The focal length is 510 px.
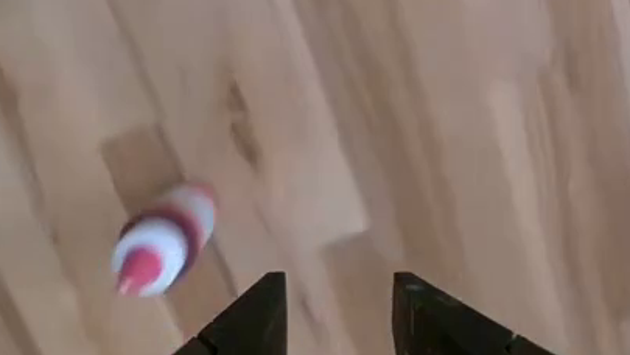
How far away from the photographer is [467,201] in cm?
30.0

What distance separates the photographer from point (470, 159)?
0.971 feet

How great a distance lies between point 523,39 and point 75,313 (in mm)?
307

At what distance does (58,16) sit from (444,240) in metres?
0.252

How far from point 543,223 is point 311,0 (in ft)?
0.614

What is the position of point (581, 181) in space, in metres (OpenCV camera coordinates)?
(0.156, 0.003, 0.302)

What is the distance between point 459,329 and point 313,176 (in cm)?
21.9

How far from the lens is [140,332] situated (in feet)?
0.995

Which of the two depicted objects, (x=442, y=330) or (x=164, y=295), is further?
(x=164, y=295)

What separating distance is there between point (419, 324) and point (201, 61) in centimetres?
22.9

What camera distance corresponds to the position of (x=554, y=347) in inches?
12.57

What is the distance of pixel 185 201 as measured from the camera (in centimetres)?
24.6

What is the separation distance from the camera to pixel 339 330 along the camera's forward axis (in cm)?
30.9

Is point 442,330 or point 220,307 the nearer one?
point 442,330

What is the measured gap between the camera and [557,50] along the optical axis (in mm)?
288

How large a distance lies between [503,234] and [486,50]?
10.7 centimetres

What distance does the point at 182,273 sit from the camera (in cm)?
21.4

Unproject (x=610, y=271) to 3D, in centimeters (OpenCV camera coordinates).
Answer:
(18.1, 5.8, 31.2)

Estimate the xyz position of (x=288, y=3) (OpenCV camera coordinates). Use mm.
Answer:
(-15, -93, 277)

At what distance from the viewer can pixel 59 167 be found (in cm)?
28.5

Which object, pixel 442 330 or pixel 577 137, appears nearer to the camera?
pixel 442 330
